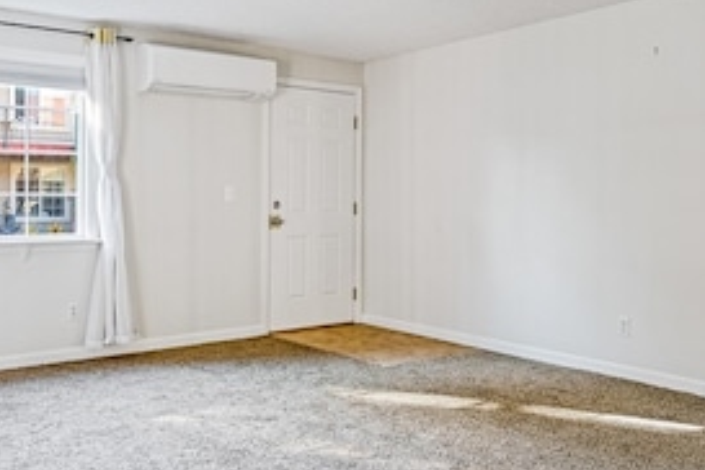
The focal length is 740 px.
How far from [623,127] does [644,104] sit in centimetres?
19

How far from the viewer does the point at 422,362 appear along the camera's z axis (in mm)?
5251

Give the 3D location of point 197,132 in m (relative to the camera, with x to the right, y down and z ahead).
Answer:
(-1.23, -0.80, 5.64)

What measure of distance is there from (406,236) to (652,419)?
277 cm

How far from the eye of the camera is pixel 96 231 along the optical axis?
5.15m

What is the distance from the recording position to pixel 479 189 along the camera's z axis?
5.78m

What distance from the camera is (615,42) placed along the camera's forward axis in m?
4.87

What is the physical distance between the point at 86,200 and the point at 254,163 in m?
1.44

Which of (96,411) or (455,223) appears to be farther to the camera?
(455,223)

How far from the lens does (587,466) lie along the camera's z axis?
11.0ft

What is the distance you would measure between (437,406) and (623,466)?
109cm

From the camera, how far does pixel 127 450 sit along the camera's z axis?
3352 millimetres

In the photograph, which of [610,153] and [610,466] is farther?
[610,153]

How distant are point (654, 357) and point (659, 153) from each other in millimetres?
1257

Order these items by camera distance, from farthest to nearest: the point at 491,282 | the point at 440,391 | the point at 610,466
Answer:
the point at 491,282, the point at 440,391, the point at 610,466

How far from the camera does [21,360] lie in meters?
4.84

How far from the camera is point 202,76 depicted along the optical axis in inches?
212

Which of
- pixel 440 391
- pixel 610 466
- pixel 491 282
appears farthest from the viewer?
pixel 491 282

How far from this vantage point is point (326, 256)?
6580 mm

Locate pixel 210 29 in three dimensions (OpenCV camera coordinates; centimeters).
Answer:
(-107, -152, 533)

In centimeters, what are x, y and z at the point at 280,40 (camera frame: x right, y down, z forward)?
(-59, -153, 570)

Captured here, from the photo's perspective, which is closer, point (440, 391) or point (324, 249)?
point (440, 391)

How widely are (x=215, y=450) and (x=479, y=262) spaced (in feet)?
9.82
